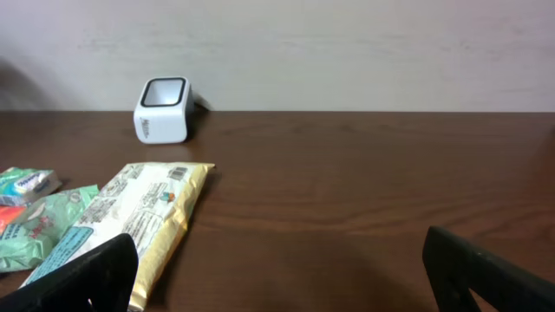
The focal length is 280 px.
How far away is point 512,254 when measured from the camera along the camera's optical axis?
0.282 m

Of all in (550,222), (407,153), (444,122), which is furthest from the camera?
(444,122)

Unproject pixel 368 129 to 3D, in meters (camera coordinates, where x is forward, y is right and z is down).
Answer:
(0.527, 0.176, -0.047)

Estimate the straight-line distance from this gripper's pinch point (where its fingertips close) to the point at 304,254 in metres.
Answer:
0.209

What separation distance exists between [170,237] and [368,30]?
0.469m

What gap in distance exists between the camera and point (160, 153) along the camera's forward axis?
0.472m

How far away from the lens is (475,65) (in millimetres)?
529

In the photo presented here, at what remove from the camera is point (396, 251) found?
0.290 meters

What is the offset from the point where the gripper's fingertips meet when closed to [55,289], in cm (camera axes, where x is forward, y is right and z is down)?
(-3.1, -5.0, -0.4)

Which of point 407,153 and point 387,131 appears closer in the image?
point 407,153

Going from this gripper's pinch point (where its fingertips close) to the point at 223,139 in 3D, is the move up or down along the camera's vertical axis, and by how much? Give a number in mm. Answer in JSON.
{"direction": "up", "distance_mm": 62}

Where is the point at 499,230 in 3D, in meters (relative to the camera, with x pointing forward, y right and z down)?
(0.308, 0.249, 0.084)

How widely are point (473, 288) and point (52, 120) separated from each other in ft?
2.513

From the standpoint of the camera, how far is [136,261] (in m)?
0.095

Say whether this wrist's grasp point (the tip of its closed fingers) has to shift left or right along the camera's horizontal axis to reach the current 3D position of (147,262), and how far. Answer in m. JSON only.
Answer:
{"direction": "left", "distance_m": 0.113}

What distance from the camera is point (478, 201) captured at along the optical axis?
35.0 centimetres

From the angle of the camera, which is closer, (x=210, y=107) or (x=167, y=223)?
(x=167, y=223)

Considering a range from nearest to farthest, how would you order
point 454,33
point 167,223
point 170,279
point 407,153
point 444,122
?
point 170,279
point 167,223
point 407,153
point 454,33
point 444,122

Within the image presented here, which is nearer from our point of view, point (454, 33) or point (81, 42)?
point (454, 33)

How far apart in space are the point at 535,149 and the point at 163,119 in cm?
61.2

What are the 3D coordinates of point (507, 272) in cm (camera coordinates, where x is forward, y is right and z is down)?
(6.4, 5.3, 2.7)

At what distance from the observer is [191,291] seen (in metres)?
0.259

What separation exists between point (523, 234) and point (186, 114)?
0.495 metres

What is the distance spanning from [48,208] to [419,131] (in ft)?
1.859

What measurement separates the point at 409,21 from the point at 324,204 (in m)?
0.374

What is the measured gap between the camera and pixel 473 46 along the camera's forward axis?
511mm

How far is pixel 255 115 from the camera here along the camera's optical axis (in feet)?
1.945
